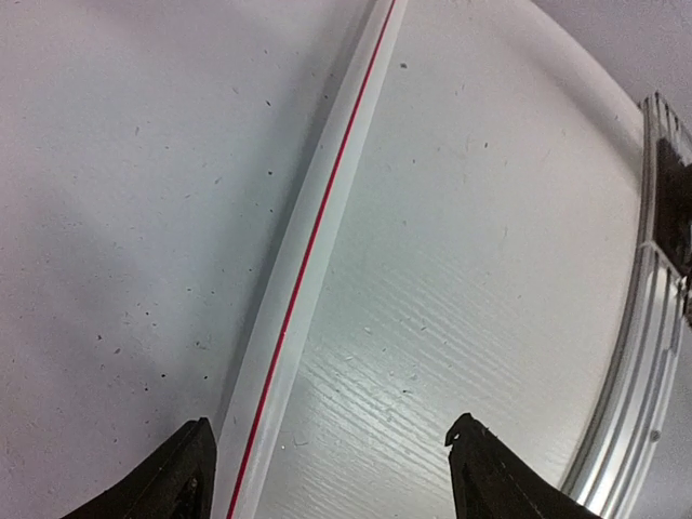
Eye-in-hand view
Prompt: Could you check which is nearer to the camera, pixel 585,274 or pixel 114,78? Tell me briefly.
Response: Checking pixel 585,274 against pixel 114,78, the one with less depth is pixel 114,78.

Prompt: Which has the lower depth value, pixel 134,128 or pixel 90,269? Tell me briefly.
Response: Measured from the camera, the closer of pixel 134,128 and pixel 90,269 is pixel 90,269.

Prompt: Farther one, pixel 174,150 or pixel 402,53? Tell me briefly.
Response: Of the pair pixel 174,150 and pixel 402,53, the one farther out is pixel 402,53.

